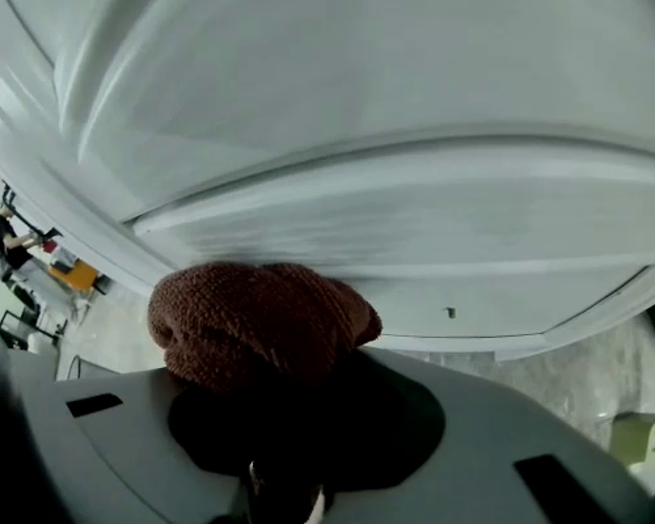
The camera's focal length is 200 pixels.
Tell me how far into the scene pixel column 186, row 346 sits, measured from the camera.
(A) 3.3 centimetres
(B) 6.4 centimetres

B

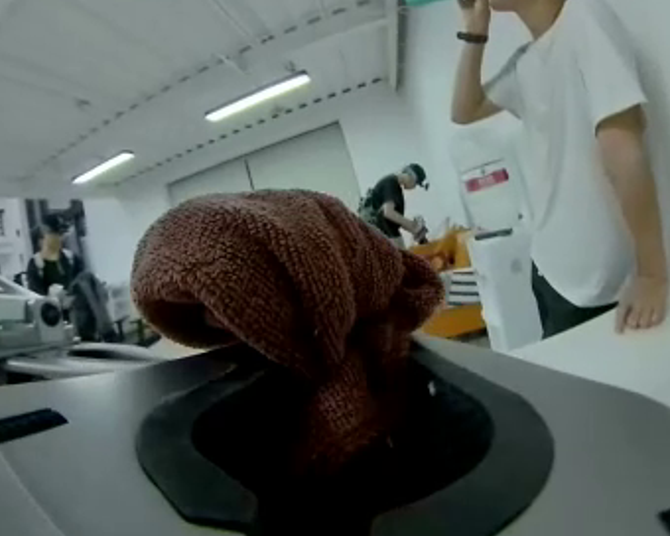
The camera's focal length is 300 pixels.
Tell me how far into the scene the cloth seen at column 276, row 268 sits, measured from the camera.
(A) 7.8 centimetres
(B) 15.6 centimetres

A

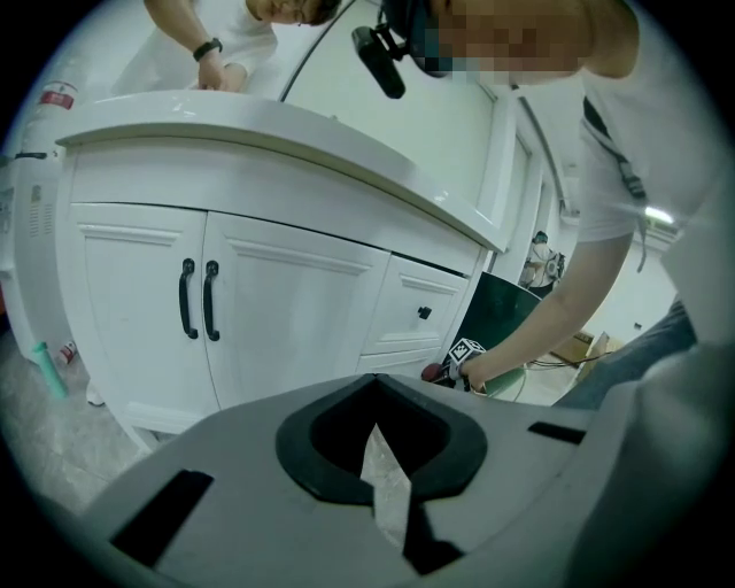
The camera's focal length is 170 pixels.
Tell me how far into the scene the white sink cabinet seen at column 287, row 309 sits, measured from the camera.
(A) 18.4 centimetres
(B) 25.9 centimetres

B

